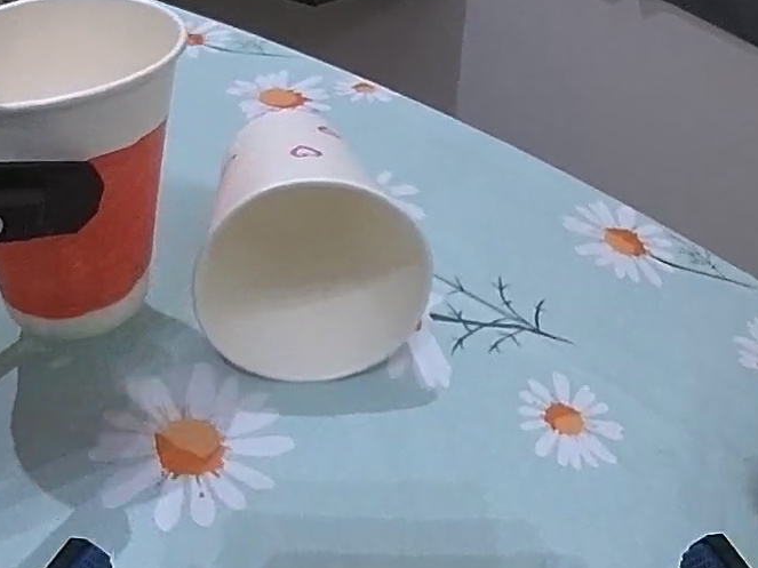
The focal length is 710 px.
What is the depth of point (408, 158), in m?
0.35
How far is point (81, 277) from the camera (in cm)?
18.6
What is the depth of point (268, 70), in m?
0.40
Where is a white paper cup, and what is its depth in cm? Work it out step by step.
Pixel: (316, 263)
Edge pixels: (210, 222), (433, 281)
Apparent span = √((433 − 210)² + (281 − 222)²) = 231 px
Real span ≈ 7.1 cm
Distance from the camera = focal length × real span ÷ apparent span = 710 × 7.1 ÷ 231 = 21.8 cm
